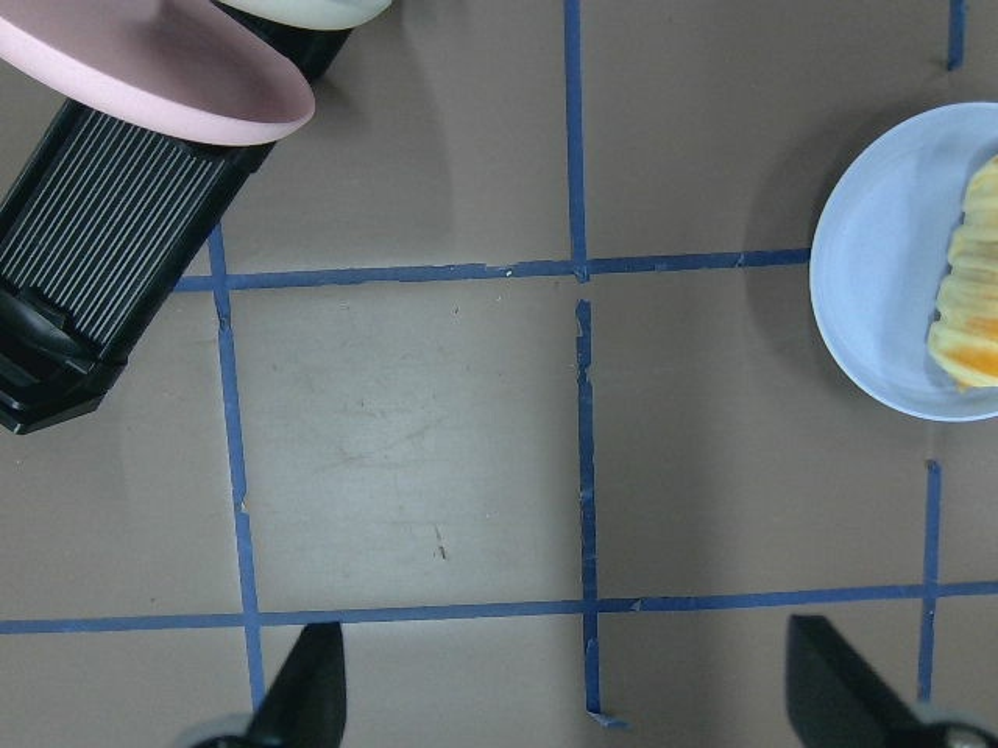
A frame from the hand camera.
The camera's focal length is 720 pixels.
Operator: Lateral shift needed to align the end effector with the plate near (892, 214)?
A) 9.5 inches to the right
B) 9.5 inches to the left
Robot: A) 9.5 inches to the right
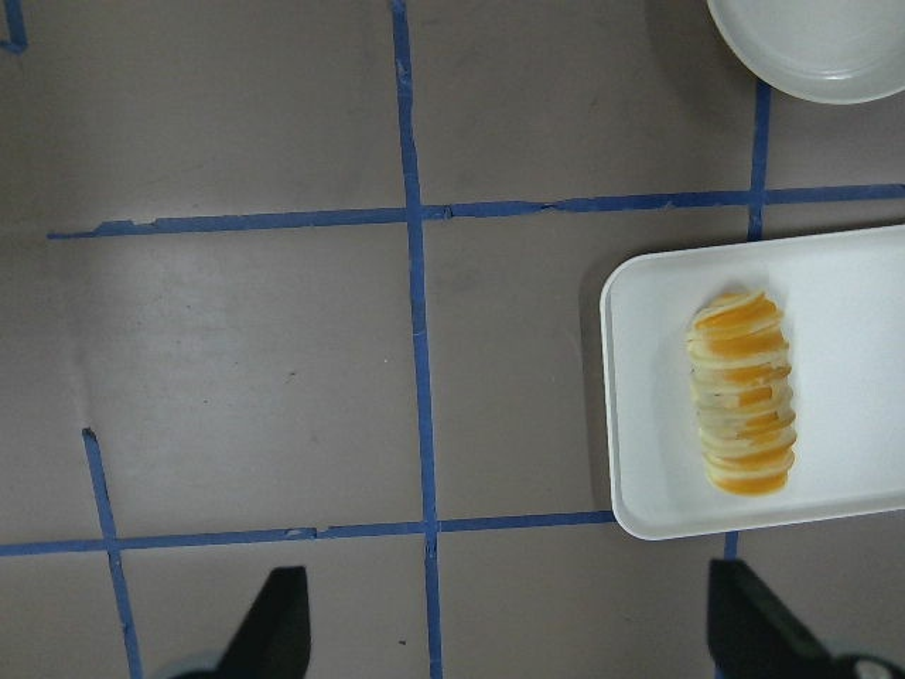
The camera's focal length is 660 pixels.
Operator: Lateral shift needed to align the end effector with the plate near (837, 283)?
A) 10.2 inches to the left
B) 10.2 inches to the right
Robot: B) 10.2 inches to the right
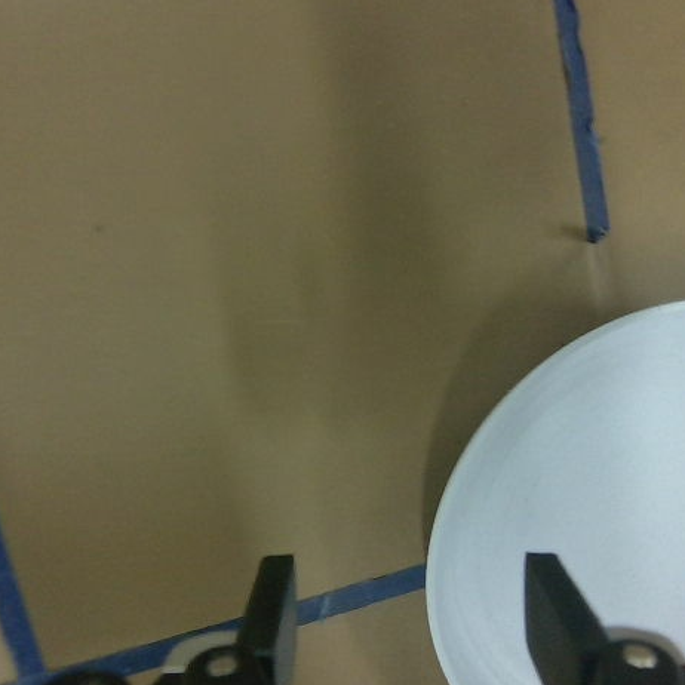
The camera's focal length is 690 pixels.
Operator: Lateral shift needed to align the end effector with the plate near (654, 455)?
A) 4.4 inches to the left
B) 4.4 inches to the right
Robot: B) 4.4 inches to the right
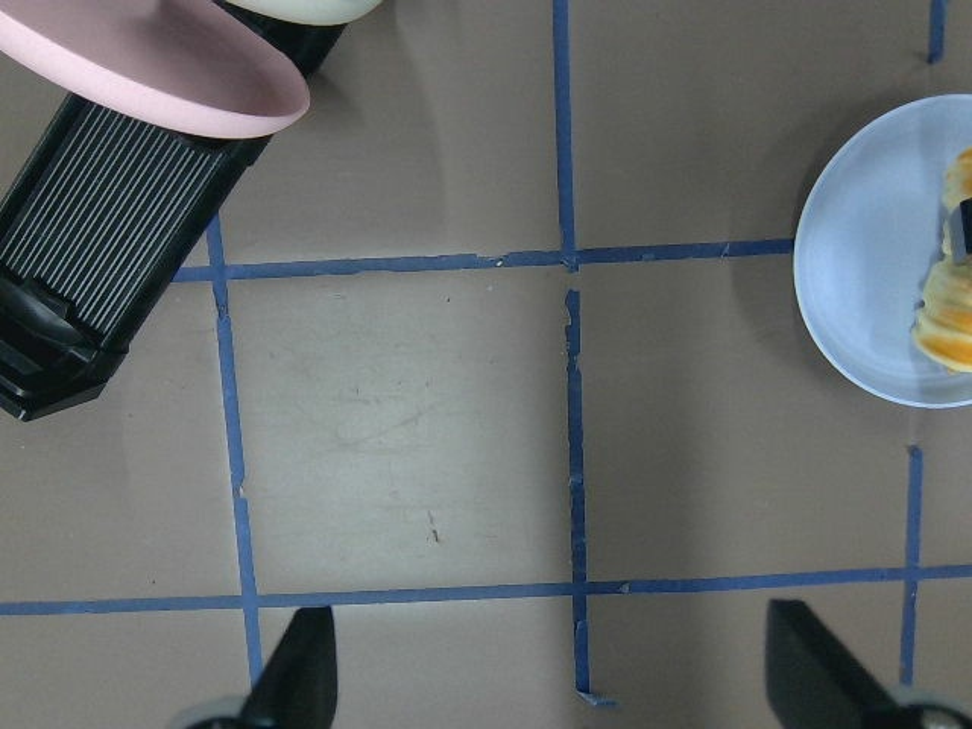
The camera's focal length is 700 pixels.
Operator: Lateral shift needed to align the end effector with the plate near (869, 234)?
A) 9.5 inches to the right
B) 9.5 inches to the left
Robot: A) 9.5 inches to the right
